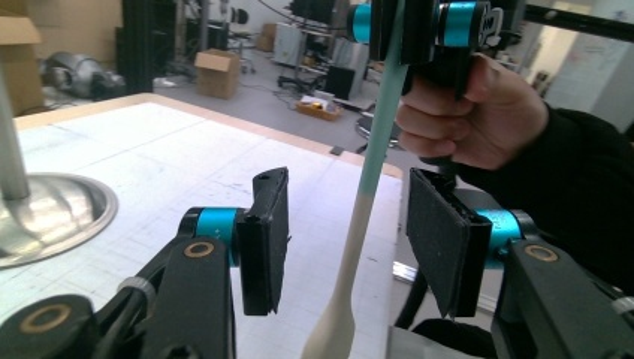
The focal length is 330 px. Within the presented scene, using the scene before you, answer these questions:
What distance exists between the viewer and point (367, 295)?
29.4 cm

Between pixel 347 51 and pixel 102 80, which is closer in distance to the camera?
pixel 102 80

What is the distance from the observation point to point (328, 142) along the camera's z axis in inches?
95.10

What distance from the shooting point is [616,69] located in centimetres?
302.2

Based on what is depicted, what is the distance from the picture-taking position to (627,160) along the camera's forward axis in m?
0.227

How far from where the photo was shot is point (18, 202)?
285 millimetres

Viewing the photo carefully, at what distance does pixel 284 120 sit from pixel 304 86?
107.0 cm

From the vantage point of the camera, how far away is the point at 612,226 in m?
0.234

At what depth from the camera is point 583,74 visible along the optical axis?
3.188 meters

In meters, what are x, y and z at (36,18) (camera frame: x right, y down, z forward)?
(-1.914, -1.095, 2.202)

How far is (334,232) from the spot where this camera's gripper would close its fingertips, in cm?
26.4

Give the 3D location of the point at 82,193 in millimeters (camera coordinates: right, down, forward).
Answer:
(-239, 15, 328)

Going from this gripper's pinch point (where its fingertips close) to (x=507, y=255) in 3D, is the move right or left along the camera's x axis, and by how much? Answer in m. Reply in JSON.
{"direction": "right", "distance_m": 0.032}

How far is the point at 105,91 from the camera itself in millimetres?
2176

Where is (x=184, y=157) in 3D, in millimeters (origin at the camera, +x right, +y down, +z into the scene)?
(-186, -30, 453)

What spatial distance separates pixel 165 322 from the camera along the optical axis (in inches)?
2.01

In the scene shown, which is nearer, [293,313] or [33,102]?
[293,313]

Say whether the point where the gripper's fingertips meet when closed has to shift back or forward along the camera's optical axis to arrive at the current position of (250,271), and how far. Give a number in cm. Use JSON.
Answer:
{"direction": "back", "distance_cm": 3.5}

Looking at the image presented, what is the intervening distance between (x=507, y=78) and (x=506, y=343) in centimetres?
17.7

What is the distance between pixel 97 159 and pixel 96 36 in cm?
301.4

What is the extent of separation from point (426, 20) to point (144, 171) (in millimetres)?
397

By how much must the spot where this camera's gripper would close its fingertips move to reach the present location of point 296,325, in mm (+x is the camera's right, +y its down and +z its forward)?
(-25, 106, 137)

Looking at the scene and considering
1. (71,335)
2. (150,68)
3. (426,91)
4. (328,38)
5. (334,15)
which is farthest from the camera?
(328,38)

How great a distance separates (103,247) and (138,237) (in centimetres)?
2.8

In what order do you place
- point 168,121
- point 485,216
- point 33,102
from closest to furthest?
point 485,216 → point 168,121 → point 33,102

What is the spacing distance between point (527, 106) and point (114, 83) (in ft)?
8.473

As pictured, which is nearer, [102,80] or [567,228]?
[567,228]
